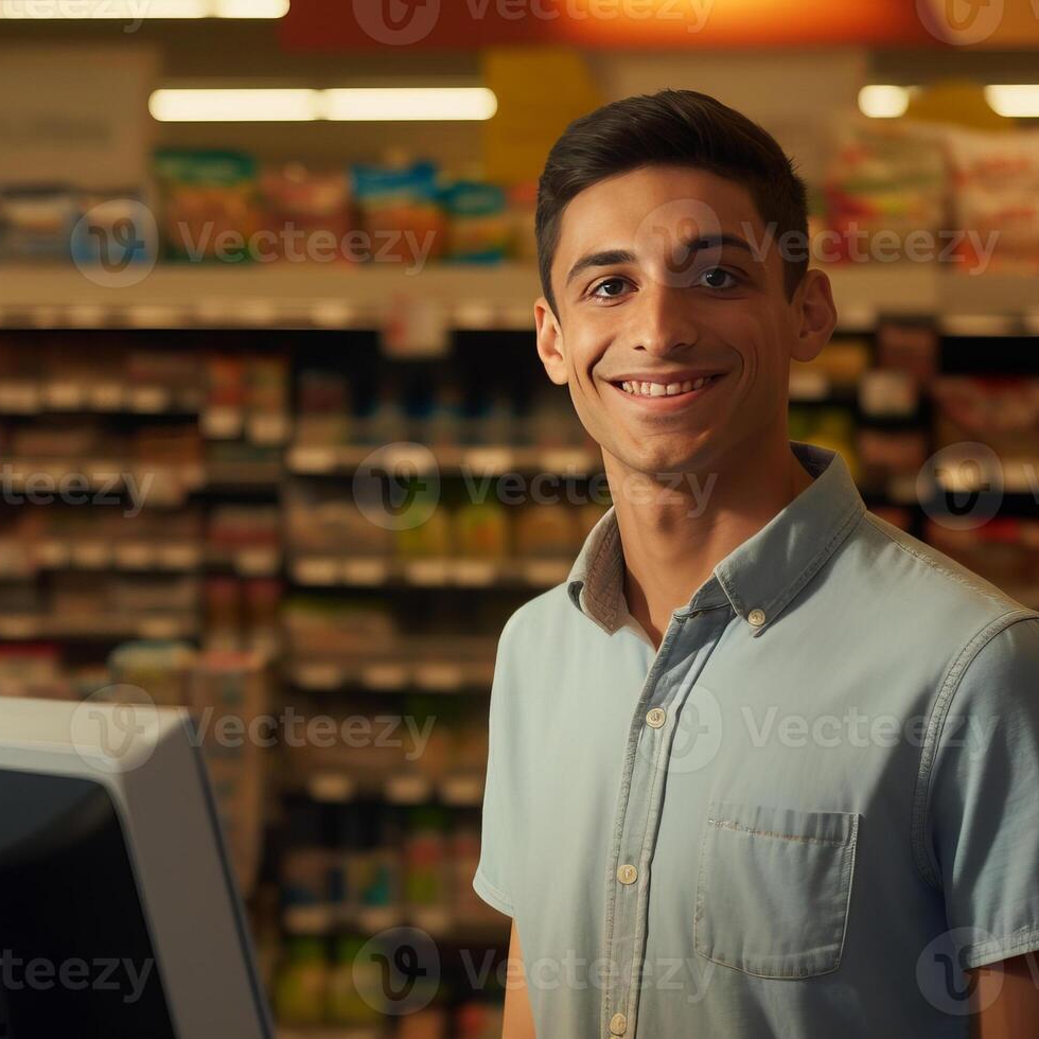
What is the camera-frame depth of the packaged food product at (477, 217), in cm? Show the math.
Opposite edges: (478, 180), (478, 265)
Actual size across the view ≈ 25.8 cm
Size in pixels = 265 − 180 = 85 px
Focal length ≈ 1240 px
Depth = focal length × actual size ÷ size in pixels = 1240 × 25.8 ÷ 85 = 376.4 cm
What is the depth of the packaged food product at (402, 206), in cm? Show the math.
Opposite edges: (411, 161), (411, 266)
Actual size across the view ≈ 32.0 cm
Size in pixels = 266 − 161 = 105 px
Depth = focal length × actual size ÷ size in pixels = 1240 × 32.0 ÷ 105 = 377.9 cm
